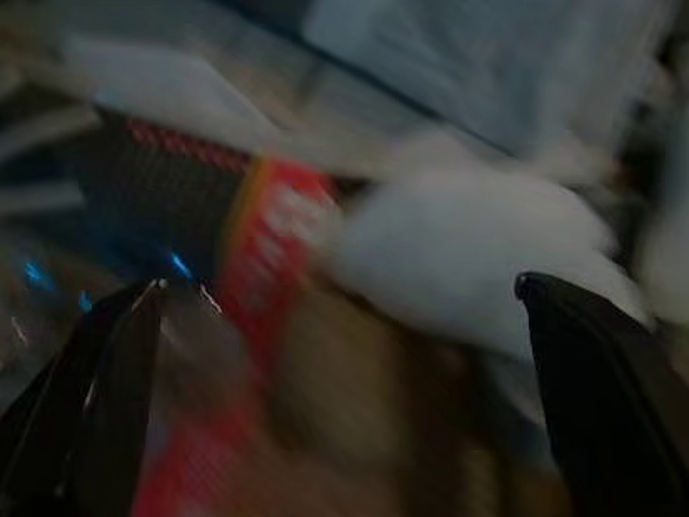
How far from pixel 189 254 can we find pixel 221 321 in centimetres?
1.4

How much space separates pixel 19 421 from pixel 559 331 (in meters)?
0.071

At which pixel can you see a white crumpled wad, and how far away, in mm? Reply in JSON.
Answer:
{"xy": [476, 237], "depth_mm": 123}

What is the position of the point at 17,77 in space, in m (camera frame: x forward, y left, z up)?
(0.129, 0.065, 0.036)

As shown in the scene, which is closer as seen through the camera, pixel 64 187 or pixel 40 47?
pixel 64 187

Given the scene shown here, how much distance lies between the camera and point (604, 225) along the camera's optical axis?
122 millimetres

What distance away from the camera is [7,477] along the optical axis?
6.7 centimetres

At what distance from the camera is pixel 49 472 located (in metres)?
0.067

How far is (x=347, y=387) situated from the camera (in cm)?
14.0

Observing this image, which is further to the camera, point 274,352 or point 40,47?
point 40,47

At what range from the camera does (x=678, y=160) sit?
0.480 ft

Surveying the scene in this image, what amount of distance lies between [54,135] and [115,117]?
0.040 ft

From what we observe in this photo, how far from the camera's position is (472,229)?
0.405 feet

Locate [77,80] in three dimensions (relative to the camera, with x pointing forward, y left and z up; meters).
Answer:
(0.130, 0.053, 0.036)

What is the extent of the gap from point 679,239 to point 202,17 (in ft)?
0.405

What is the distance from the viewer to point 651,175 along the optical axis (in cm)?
14.4

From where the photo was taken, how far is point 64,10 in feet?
0.566

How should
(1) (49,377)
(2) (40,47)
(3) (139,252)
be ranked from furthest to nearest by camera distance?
(2) (40,47), (3) (139,252), (1) (49,377)
